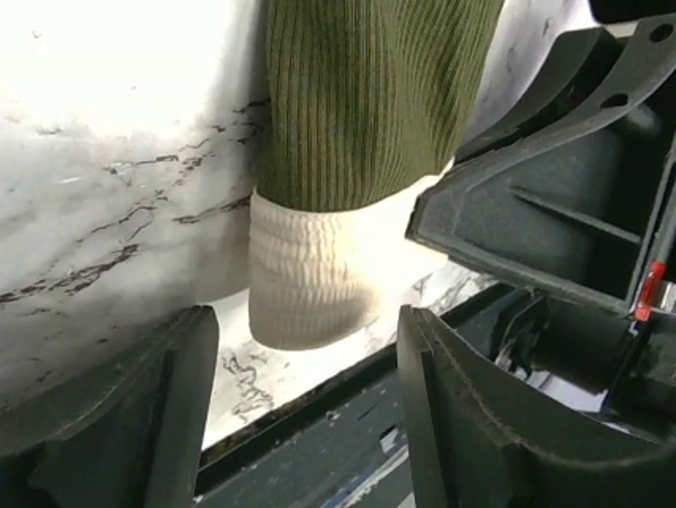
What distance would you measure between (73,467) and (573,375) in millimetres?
445

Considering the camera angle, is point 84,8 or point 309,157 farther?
point 309,157

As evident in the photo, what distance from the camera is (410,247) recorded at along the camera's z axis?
0.176m

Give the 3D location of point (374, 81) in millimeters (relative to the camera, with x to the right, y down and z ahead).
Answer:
(7, -35, 126)

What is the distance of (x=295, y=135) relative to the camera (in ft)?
0.426

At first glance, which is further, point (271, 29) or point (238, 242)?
point (238, 242)

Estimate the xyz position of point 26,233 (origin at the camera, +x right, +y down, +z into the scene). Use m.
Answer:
(-0.053, -0.004, 0.105)

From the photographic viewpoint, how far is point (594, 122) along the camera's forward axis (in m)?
0.190

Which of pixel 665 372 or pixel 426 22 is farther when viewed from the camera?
pixel 665 372

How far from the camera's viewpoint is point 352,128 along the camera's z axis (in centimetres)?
13.0

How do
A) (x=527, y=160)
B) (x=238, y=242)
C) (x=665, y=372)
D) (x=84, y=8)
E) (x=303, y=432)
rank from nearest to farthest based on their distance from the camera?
1. (x=84, y=8)
2. (x=238, y=242)
3. (x=527, y=160)
4. (x=303, y=432)
5. (x=665, y=372)

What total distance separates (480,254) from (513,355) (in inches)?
11.17

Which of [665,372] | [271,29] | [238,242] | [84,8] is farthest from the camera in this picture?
[665,372]

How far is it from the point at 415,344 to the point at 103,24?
0.077 m

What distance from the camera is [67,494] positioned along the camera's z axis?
6.4 centimetres

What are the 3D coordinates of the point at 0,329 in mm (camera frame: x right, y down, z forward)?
(-60, 13, 108)

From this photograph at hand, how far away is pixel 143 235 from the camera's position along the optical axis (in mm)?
127

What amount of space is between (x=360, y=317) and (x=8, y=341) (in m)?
0.085

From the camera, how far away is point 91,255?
118 mm

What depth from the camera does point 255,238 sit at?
0.145 meters

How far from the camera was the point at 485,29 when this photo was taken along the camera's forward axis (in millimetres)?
153

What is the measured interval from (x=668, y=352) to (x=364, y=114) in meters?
0.371

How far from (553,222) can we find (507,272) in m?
0.025
